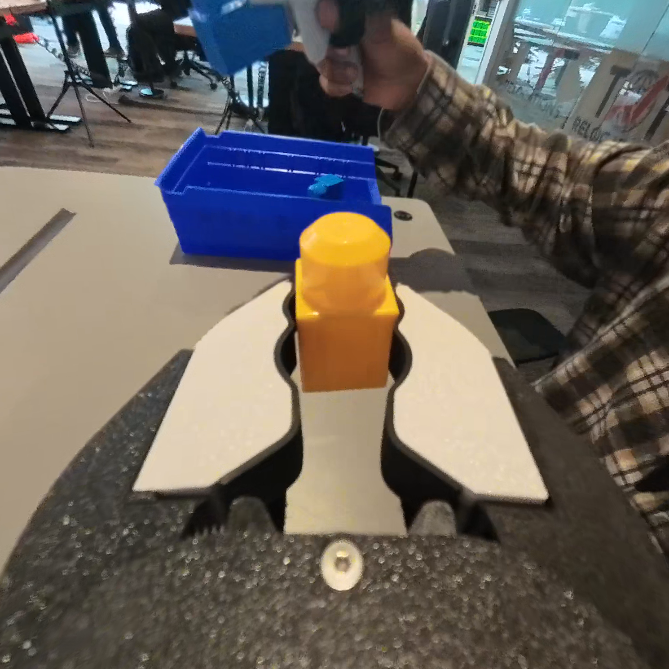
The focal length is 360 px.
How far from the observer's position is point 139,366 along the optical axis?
14.30 inches

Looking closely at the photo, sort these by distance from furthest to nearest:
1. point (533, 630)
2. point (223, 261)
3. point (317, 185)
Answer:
point (317, 185) > point (223, 261) > point (533, 630)

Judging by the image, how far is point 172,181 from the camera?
45.5 centimetres

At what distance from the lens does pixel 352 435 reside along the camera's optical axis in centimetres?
33.3

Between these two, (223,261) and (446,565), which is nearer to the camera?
(446,565)

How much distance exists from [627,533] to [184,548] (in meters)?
0.068

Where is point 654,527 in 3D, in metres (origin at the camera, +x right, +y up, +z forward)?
(0.277, -0.164, 0.313)

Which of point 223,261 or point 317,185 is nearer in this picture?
point 223,261

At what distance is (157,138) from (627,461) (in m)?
3.230

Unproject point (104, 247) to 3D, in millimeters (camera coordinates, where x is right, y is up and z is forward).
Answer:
(-307, 120, 488)

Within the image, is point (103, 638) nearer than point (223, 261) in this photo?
Yes

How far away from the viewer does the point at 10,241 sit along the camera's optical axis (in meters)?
0.477

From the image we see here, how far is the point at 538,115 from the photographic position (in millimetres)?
2940

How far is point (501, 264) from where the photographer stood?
196.2 cm

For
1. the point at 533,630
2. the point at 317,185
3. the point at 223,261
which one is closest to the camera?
the point at 533,630

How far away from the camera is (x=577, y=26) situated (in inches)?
97.33

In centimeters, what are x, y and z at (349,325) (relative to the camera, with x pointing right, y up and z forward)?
(0.5, 0.4, 11.2)

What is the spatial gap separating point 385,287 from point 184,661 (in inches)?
3.63

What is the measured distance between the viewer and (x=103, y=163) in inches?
89.95

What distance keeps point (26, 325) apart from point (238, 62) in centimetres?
33.4

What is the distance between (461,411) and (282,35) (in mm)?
335

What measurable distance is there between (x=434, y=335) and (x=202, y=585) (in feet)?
0.245

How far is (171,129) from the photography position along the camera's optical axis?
2.820 metres
